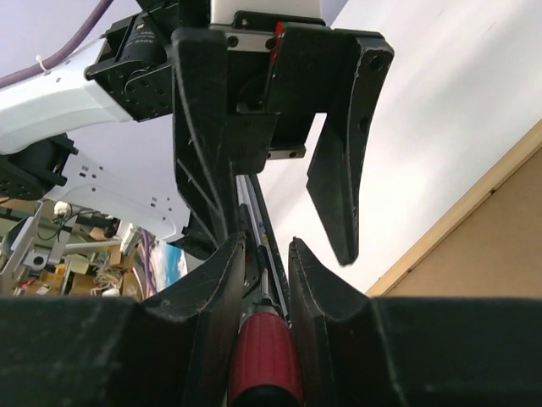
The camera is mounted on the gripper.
Query: Does point <359, 125> or point <504, 257> sit farther from the camera?
a: point <504, 257>
b: point <359, 125>
Result: a
Query: Taking point <219, 252> as the closer one, how much farther is point <402, 260>?
a: 22.4 cm
b: 47.1 cm
Result: a
Query: Of point <309, 53> and point <128, 351>, which has the smaller depth?
a: point <128, 351>
b: point <309, 53>
Result: a
Query: Find the distance between point <309, 53> and point <295, 124>.
a: 19.1 cm
b: 10.7 cm
c: 6.0 cm
d: 3.3 cm
Result: c
Query: How far into the scene is point <295, 124>, counting from the camera?
a: 38.9 cm
b: 13.6 cm
c: 23.0 cm
Result: c
Query: Next, the distance between point <504, 257> and point <219, 252>.
a: 12.4 cm
b: 25.6 cm
Result: b
Query: Estimate the distance that separates point <359, 125> and point <402, 260>.
a: 20.7 cm
b: 32.4 cm
Result: a
